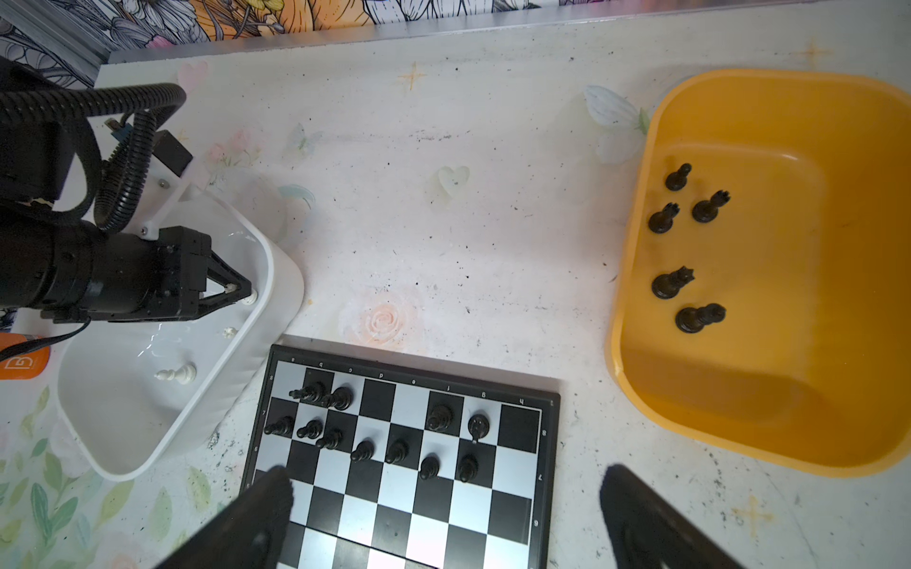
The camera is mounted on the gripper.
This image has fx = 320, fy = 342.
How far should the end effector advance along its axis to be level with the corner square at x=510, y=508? About 9.5 cm
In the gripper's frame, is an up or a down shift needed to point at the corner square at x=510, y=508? Down
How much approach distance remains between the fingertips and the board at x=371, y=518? About 10.6 cm
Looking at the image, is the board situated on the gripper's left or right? Left
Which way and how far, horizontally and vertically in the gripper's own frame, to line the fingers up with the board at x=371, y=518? Left 6.2 cm, then down 19.3 cm
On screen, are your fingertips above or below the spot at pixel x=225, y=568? Above
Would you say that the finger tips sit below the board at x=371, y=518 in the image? No
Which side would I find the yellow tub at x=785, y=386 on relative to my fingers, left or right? Right
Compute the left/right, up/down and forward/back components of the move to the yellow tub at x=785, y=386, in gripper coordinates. Right 26.1 cm, then down 7.5 cm, then forward 12.5 cm
